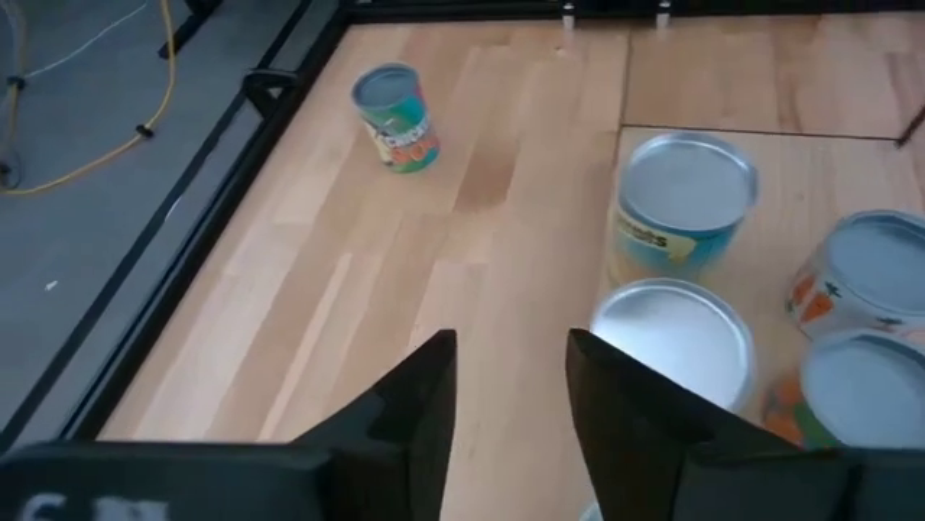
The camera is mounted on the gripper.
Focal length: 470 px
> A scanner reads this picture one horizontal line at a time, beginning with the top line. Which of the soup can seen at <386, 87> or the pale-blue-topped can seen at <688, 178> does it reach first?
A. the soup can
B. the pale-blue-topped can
A
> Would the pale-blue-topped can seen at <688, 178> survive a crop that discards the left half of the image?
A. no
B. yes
B
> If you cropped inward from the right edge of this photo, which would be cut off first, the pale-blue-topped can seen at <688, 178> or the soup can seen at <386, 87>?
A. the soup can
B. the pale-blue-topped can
B
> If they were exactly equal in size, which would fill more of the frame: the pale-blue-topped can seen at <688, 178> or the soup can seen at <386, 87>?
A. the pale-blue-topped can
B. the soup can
A
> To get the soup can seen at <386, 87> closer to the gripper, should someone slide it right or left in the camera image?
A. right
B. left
A
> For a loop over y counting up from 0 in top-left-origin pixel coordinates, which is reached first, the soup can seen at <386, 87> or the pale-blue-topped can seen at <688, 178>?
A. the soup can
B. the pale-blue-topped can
A
